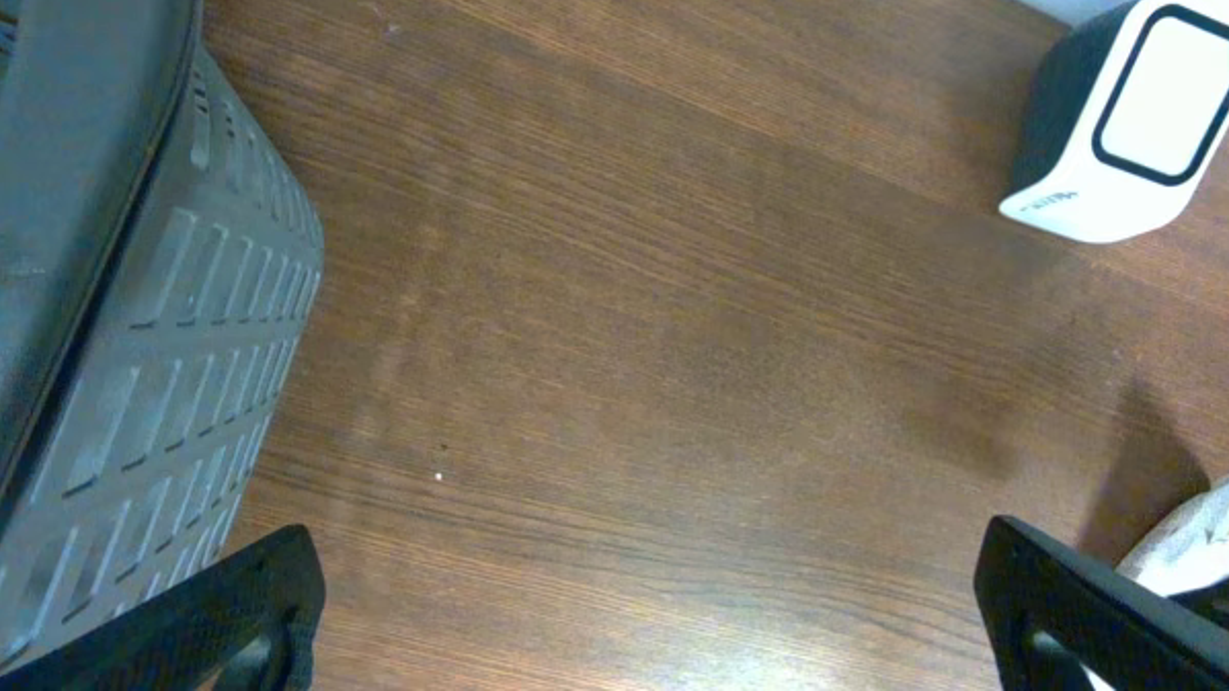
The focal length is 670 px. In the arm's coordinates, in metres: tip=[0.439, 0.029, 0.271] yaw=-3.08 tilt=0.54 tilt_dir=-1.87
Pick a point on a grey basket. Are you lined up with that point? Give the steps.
Grey basket: pixel (156, 425)
Going straight down, the gripper lands at: (547, 406)
Error right in the image ≈ -0.109 m
Error up in the image ≈ 0.011 m (measured in the arm's xy plane; from this camera angle, the point appears below the landing spot)
Image right, in the arm's axes = (cos(yaw), sin(yaw)) = (cos(-3.08), sin(-3.08)) = (-0.998, -0.062)
Image up, in the arm's axes = (-sin(yaw), cos(yaw)) = (0.062, -0.998)
Move = error right × image right + error up × image up = -0.109 × (-0.998, -0.062) + 0.011 × (0.062, -0.998) = (0.109, -0.004) m
New position = tip + move = (0.439, 0.029) + (0.109, -0.004) = (0.548, 0.025) m
Distance to move = √(0.109² + (-0.004)²) = 0.109 m
Lined up (within 0.02 m)? 0.109 ≥ 0.02, so no
